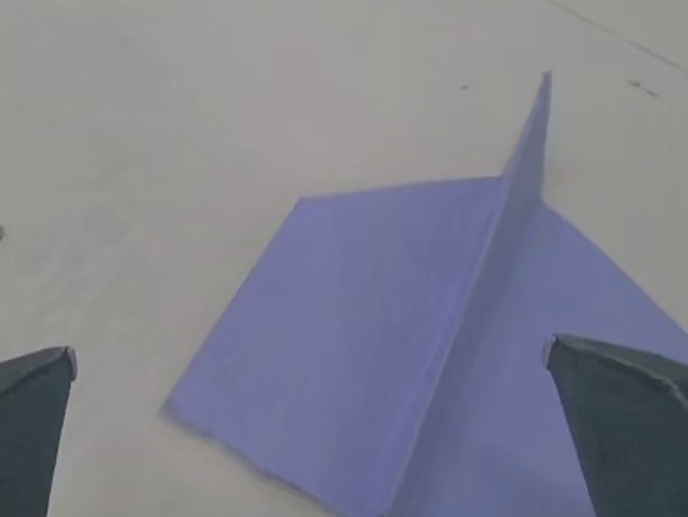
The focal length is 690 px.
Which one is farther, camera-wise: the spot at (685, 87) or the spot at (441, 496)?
the spot at (685, 87)
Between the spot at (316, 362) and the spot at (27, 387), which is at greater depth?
the spot at (316, 362)
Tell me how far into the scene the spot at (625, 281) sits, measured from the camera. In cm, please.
19.7 centimeters
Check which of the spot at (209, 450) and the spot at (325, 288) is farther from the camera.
the spot at (325, 288)
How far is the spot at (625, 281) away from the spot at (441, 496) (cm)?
8.7 centimeters
